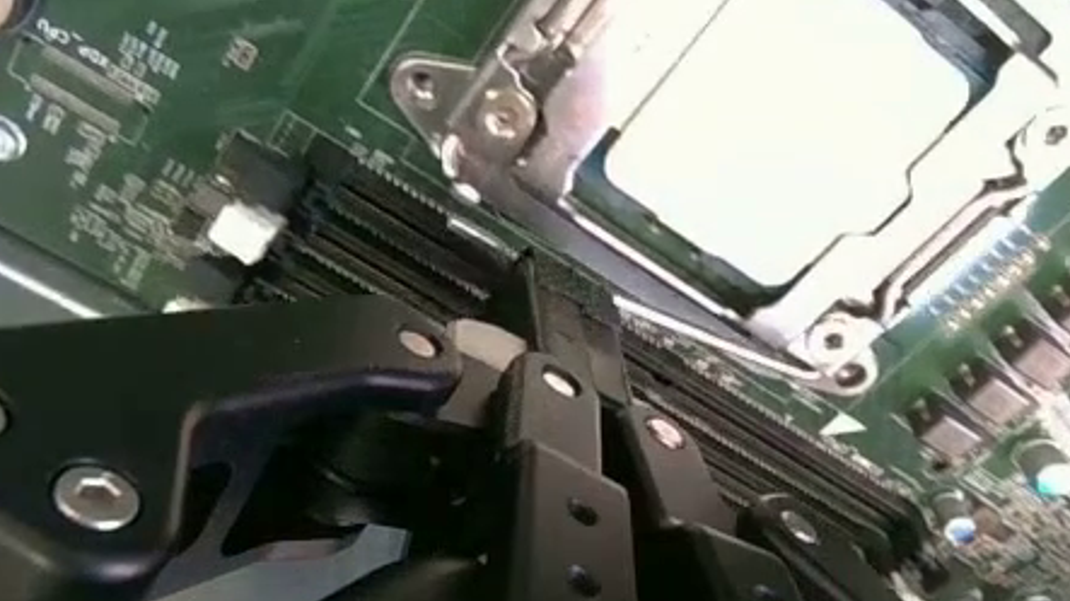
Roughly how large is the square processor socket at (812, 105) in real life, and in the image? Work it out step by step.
Actual span ≈ 4.4 cm
Opposite edges: (698, 246), (890, 10)
Span in pixels = sqrt((890 - 698)^2 + (246 - 10)^2) = 304 px
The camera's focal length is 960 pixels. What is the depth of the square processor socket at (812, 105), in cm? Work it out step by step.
Distance from the camera = focal length * actual span / span in pixels = 960 * 4.4 / 304 = 13.9 cm
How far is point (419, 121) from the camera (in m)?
0.153
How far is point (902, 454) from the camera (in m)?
0.191
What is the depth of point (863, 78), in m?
0.140
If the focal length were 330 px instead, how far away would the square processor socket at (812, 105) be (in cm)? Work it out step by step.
Distance from the camera = focal length * actual span / span in pixels = 330 * 4.4 / 304 = 4.8 cm
